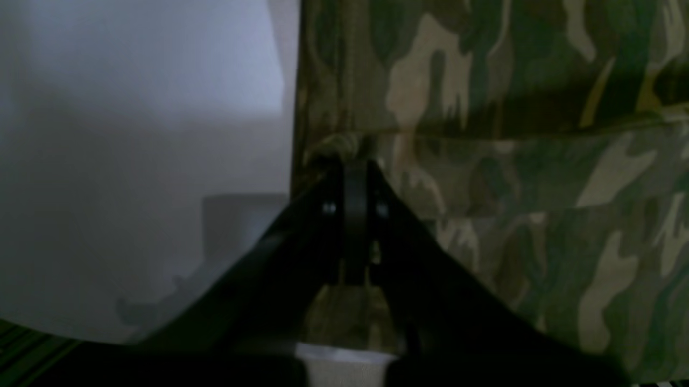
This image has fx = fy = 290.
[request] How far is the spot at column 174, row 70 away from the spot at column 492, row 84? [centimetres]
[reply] 14.7 cm
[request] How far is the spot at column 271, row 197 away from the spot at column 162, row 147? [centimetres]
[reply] 6.3 cm
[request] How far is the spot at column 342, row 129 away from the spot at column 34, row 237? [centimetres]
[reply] 20.0 cm
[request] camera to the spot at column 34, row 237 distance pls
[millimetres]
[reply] 173 mm, roughly.
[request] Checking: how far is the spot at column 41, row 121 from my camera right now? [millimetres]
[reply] 157 mm from the camera.
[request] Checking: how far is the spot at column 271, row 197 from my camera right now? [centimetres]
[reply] The camera is 14.7 cm from the spot at column 271, row 197.
